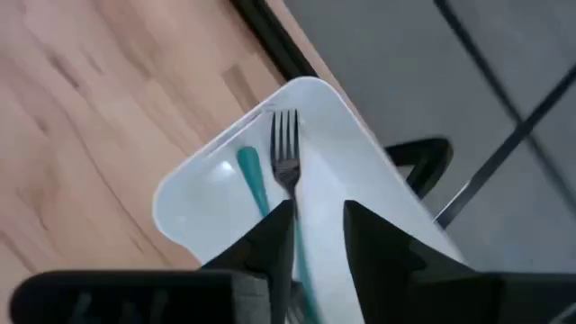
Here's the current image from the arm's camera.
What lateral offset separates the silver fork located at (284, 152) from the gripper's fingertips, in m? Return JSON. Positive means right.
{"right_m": -0.018}
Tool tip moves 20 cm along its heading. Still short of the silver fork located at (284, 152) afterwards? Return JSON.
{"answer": false}
